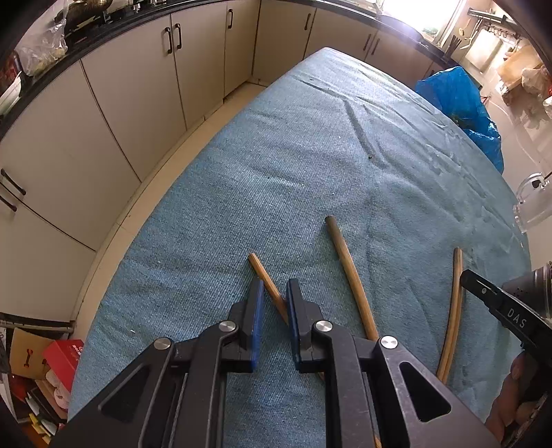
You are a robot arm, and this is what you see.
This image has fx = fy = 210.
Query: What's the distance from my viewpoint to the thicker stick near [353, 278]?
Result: 0.135 m
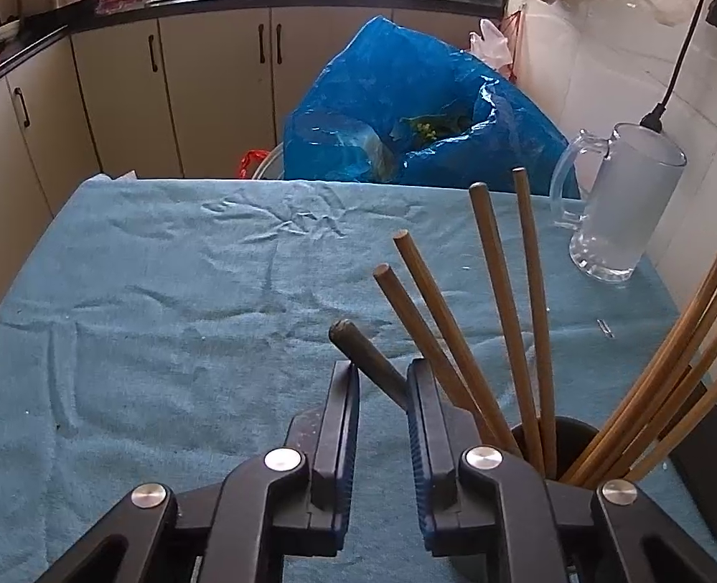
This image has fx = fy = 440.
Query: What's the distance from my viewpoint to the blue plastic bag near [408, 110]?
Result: 0.710 m
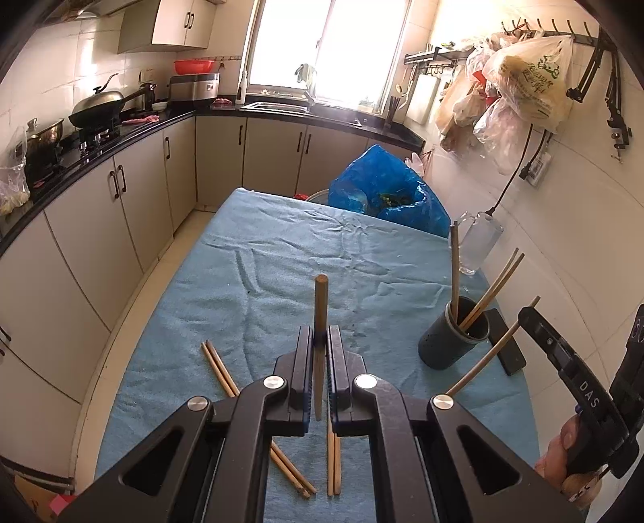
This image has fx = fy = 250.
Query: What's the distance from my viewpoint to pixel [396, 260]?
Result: 0.532 m
